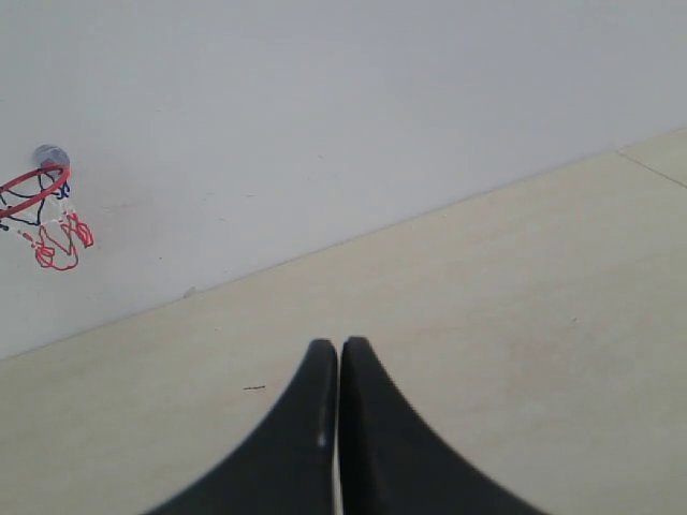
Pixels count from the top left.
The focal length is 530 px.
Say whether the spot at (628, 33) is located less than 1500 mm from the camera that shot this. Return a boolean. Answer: true
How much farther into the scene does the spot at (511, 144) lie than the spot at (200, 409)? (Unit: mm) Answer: The difference in camera distance, the spot at (511, 144) minus the spot at (200, 409), is 172 mm.
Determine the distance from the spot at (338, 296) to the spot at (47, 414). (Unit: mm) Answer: The straight-line distance between the spot at (338, 296) and the spot at (47, 414) is 345 mm.
